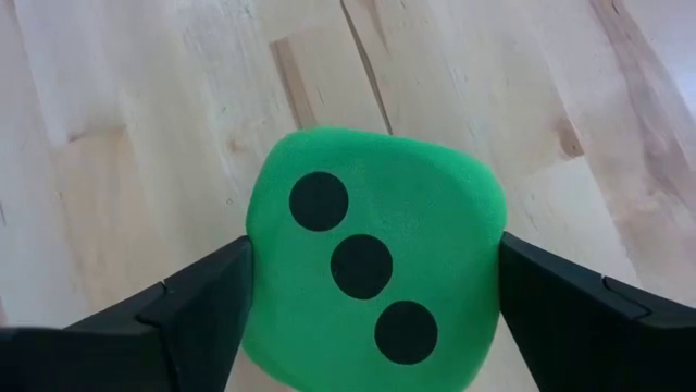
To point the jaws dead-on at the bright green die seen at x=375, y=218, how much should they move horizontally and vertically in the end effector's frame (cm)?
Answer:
Left: 0.2cm and up: 1.5cm.
